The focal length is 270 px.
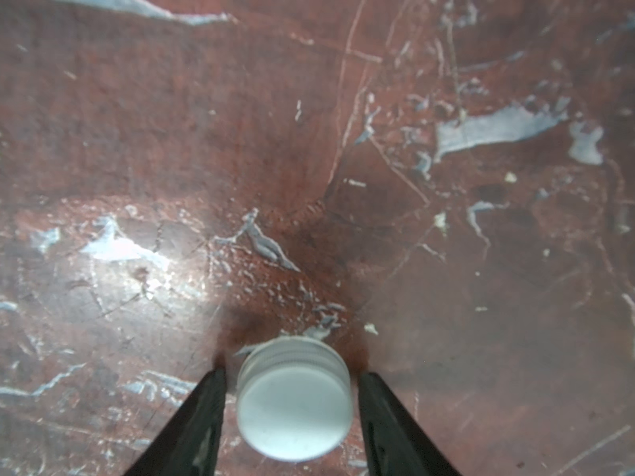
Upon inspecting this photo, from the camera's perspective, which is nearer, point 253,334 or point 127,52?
point 127,52

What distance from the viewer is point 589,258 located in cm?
9.6

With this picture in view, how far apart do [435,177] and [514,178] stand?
0.02 metres

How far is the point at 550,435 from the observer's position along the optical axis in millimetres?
121

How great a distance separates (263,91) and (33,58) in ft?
0.19

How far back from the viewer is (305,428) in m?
0.09

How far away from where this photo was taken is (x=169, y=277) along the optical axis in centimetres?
8.1

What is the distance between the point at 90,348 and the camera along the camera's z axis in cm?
8.6

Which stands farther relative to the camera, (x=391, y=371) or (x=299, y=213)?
(x=391, y=371)

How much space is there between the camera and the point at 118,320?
3.29 inches

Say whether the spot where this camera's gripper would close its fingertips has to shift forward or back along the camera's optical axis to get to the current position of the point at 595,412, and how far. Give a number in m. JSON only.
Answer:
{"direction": "forward", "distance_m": 0.024}

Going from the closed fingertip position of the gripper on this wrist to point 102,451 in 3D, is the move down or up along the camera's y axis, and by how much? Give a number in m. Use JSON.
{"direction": "down", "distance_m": 0.031}

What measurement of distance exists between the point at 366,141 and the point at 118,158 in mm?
69

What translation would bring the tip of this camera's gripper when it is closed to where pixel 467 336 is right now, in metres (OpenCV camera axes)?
(0.062, -0.017, 0.006)

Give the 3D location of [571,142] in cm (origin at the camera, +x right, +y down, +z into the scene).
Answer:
(7.1, -2.5, 8.3)

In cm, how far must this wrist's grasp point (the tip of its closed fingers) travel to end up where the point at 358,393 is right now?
2.5

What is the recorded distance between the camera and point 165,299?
0.273 ft

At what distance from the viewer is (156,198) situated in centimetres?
7.4

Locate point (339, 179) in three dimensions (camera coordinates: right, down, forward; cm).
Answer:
(0.6, -1.6, 7.8)

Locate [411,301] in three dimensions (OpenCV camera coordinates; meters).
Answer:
(0.031, 0.020, 0.094)

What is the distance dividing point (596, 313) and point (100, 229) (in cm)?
16.6

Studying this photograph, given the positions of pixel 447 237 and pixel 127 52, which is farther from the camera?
pixel 447 237

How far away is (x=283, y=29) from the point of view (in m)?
0.07

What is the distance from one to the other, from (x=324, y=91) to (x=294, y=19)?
17 mm

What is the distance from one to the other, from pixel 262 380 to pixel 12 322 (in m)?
0.09
